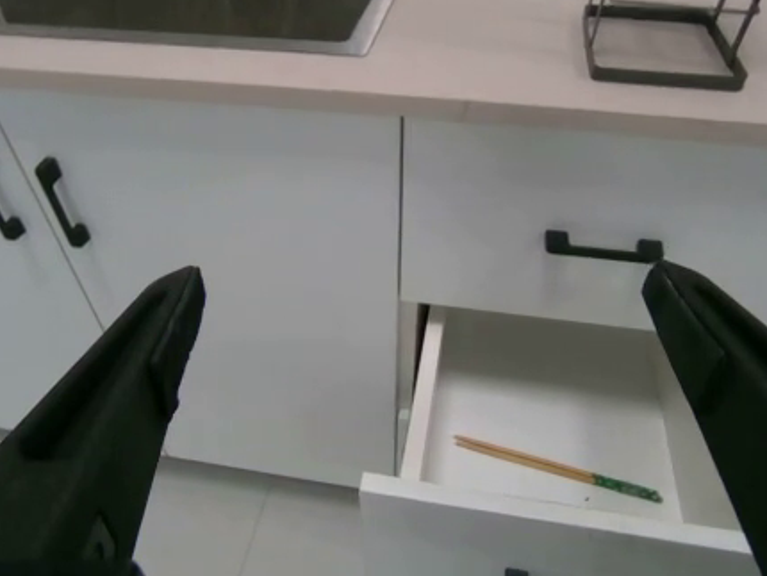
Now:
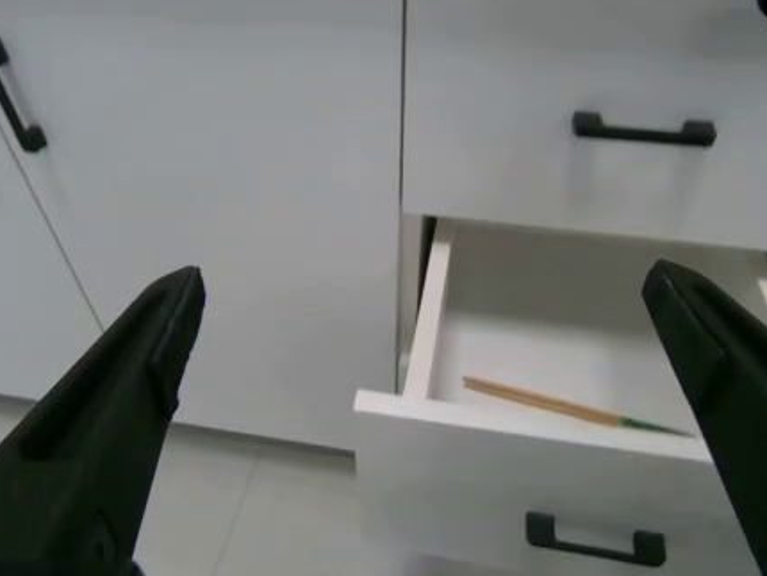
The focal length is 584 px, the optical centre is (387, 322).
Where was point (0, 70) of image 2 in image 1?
[56, 184]
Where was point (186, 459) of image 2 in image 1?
[201, 492]
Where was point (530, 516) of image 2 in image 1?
[508, 571]
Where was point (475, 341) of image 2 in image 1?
[466, 400]
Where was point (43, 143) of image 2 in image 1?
[87, 238]
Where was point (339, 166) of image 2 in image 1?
[347, 265]
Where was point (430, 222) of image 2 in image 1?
[424, 307]
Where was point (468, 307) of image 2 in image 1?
[461, 368]
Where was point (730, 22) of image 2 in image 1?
[672, 172]
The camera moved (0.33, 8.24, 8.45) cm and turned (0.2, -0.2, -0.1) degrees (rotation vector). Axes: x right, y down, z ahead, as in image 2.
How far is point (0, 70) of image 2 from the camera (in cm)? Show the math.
In image 1: (56, 184)
Lens distortion: small
With the camera's turn undone = (56, 184) rotated by (-0.2, 0.2, 0.1) degrees = (59, 186)
Disparity in y = 186 − 70 = 116 px
Pixels from centre = 186 − 322 = -136 px
Depth = (focal length × move down − pixels from centre × move ahead) / disparity = (584 × 8.24 − (-136) × 8.45) / 116 = (4812.16 − (-1149.2)) / 116 = 5961.36 / 116 = 51.4 cm
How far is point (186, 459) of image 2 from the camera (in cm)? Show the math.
In image 1: (201, 492)
Lens distortion: small
With the camera's turn undone = (201, 492) rotated by (-0.2, 0.2, 0.1) degrees = (203, 494)
Disparity in y = 494 − 459 = 35 px
Pixels from centre = 494 − 322 = 172 px
Depth = (focal length × move down − pixels from centre × move ahead) / disparity = (584 × 8.24 − 172 × 8.45) / 35 = (4812.16 − 1453.4) / 35 = 3358.76 / 35 = 96.0 cm
